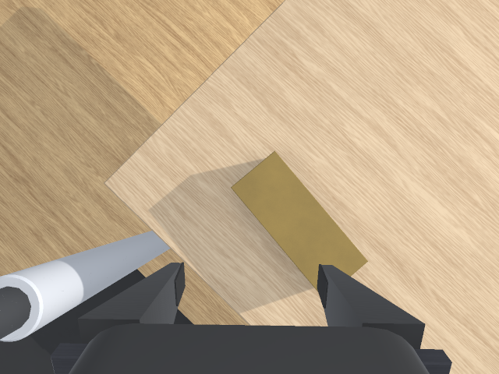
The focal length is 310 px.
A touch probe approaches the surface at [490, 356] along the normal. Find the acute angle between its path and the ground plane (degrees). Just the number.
90
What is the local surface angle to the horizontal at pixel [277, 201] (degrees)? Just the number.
0
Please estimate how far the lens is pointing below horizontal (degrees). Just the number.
87
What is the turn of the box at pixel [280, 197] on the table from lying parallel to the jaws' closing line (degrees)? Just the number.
49
